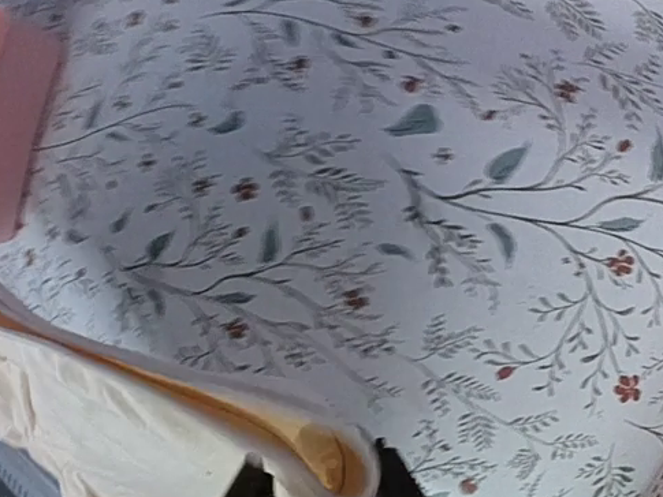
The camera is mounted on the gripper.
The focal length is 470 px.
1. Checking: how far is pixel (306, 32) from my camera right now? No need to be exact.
It's roughly 30 cm from the lens.
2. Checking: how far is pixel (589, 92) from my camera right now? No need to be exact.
It's roughly 24 cm from the lens.
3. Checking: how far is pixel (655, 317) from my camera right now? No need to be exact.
It's roughly 23 cm from the lens.
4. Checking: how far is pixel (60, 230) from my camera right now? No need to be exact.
It's roughly 38 cm from the lens.
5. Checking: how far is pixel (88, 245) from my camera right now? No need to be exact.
It's roughly 37 cm from the lens.
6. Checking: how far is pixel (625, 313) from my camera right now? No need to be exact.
It's roughly 23 cm from the lens.
